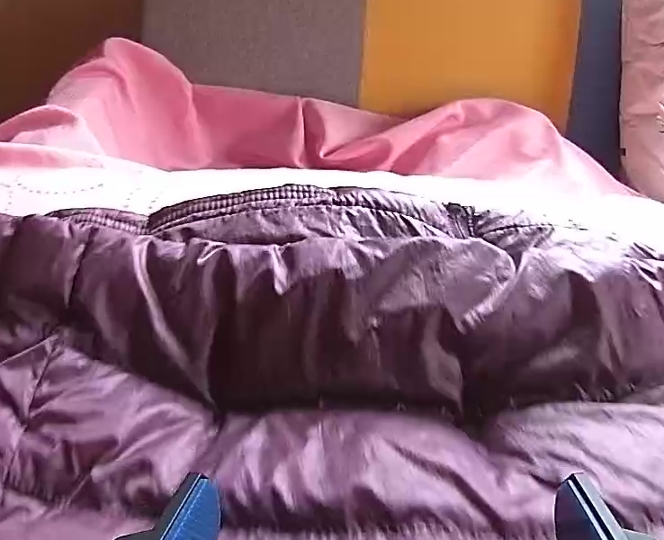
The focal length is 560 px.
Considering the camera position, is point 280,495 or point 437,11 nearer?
point 280,495

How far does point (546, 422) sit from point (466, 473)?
37 mm

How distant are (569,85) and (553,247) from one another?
34.19 inches

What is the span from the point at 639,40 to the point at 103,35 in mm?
1089

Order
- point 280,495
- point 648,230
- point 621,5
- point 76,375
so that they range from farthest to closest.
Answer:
1. point 621,5
2. point 648,230
3. point 76,375
4. point 280,495

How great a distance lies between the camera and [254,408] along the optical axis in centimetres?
16.4

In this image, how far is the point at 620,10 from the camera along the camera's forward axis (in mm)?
845

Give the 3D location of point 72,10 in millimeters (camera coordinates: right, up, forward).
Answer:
(-595, 601, 1067)

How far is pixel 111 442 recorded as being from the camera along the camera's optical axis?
0.464 feet

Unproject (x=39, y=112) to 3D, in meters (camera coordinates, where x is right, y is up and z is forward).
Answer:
(-0.359, 0.200, 0.596)

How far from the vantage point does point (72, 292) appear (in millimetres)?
185

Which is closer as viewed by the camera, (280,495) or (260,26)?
(280,495)

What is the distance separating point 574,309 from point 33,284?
195 mm

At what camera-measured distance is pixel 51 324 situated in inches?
7.19

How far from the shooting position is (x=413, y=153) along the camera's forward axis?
33.21 inches

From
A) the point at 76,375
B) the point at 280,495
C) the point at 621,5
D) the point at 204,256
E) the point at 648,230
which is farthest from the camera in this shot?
the point at 621,5

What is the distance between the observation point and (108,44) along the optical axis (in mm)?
766

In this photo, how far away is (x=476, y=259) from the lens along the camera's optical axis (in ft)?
0.621

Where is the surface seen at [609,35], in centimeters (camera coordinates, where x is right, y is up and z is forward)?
(49.1, 45.0, 86.9)

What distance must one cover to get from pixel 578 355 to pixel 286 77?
83.5 centimetres

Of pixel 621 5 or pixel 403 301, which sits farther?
pixel 621 5

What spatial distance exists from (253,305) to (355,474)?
6.5cm

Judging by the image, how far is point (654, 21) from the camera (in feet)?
2.607
